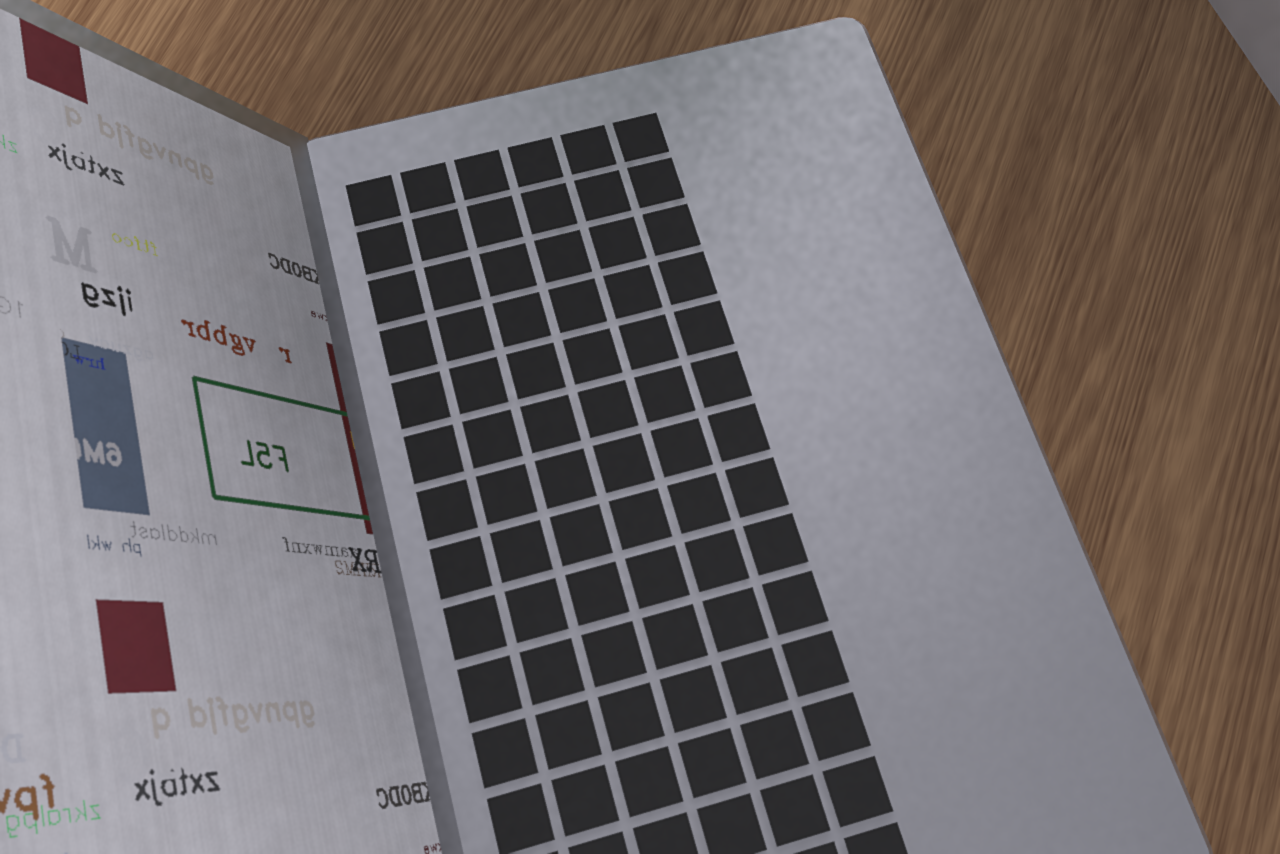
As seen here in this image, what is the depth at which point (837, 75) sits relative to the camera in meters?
0.431

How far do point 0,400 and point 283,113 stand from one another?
199 millimetres

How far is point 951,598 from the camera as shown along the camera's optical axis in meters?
0.366

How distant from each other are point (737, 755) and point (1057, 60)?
28.3cm

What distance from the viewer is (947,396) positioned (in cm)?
38.9

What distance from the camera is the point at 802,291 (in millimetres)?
401

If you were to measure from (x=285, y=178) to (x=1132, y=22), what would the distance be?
317 millimetres

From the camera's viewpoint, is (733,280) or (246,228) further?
(733,280)

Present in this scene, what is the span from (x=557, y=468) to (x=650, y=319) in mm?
59

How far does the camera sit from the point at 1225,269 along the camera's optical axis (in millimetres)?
419

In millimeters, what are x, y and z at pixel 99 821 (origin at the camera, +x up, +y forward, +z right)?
(-82, 249, -112)

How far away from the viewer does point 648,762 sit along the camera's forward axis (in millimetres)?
347

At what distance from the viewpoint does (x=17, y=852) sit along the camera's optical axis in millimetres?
232

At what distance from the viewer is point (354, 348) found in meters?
0.392

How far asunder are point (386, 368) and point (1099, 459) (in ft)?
0.771

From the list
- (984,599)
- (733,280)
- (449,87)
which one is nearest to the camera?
(984,599)

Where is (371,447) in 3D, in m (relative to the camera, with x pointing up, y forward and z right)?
(-0.006, 0.379, -0.085)

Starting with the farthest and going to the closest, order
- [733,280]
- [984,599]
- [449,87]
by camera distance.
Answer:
[449,87]
[733,280]
[984,599]

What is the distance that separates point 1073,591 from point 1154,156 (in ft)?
0.563

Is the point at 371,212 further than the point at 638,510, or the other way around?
the point at 371,212

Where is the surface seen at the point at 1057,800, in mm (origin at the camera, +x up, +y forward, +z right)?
(-108, 346, 120)

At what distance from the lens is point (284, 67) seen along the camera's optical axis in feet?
1.454

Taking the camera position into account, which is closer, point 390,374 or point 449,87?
point 390,374
